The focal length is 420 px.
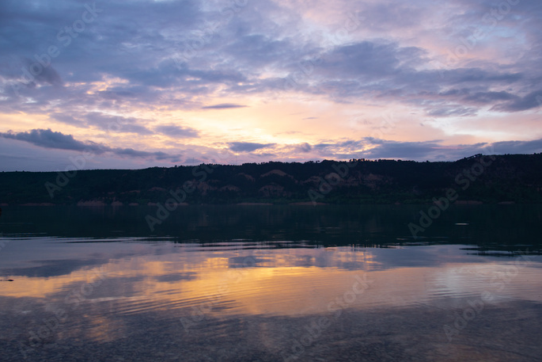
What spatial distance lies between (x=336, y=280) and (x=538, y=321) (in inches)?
279

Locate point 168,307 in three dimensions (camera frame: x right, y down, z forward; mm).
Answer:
(-3172, 3918, 12724)

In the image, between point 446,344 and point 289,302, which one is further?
point 289,302

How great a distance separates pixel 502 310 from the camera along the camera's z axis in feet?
40.8

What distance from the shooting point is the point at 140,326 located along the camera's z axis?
10.8m

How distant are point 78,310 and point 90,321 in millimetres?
1370

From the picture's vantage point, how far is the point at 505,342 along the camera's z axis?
32.1 ft

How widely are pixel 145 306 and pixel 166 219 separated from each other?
180ft

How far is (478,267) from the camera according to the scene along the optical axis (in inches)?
782

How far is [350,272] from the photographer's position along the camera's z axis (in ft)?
60.4

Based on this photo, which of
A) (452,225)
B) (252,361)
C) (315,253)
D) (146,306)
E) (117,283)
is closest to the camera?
(252,361)

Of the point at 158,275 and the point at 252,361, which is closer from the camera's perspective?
the point at 252,361

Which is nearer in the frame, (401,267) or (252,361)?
(252,361)

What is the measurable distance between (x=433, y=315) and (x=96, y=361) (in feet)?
29.2

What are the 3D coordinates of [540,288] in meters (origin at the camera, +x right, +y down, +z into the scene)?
(9.83, 3.95, 15.32)

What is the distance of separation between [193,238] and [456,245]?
792 inches

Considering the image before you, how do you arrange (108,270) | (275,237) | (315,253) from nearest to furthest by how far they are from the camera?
(108,270), (315,253), (275,237)

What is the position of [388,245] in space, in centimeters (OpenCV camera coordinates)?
(806, 452, 2879)

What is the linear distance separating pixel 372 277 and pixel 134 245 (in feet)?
59.8

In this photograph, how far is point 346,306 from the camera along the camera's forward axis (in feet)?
42.5

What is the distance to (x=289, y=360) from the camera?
8697 millimetres

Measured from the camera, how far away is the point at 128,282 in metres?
16.4

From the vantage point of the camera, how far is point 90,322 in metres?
11.1
